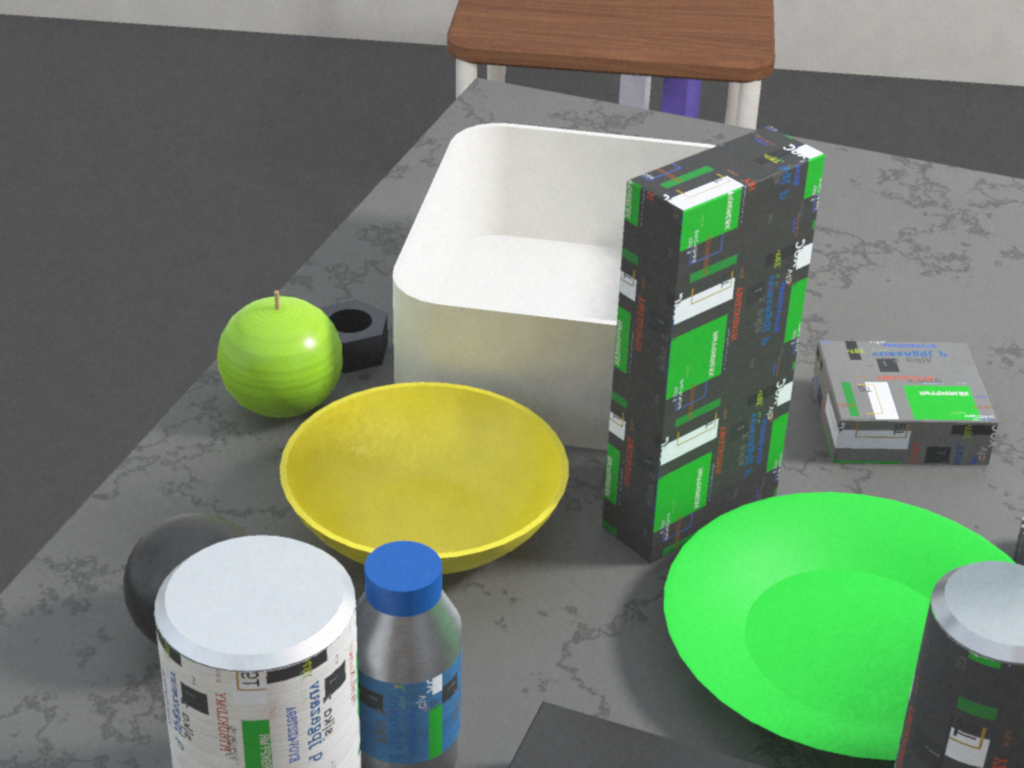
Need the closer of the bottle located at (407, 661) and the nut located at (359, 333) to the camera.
The bottle
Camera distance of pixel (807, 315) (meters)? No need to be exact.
1.03 meters
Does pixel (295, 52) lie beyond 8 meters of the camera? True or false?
False
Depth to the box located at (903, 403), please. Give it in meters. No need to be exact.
0.91 meters
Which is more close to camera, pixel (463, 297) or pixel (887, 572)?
Pixel (887, 572)
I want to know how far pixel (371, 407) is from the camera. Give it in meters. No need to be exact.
0.89 meters
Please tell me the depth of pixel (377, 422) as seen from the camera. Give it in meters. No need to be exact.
0.89 meters
